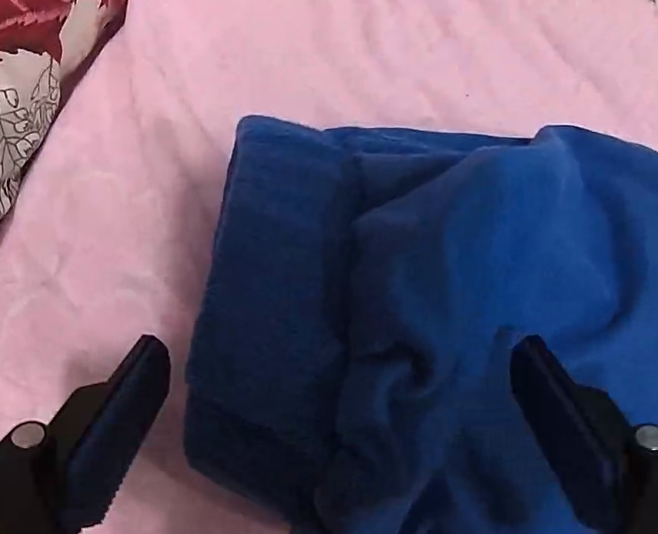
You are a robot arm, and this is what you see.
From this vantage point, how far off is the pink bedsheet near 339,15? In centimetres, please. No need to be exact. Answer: Around 20 centimetres
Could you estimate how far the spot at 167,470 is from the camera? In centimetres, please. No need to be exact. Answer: Around 14 centimetres
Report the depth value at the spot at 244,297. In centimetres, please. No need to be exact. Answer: Around 13 centimetres
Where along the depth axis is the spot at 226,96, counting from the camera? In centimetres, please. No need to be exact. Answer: Around 19 centimetres
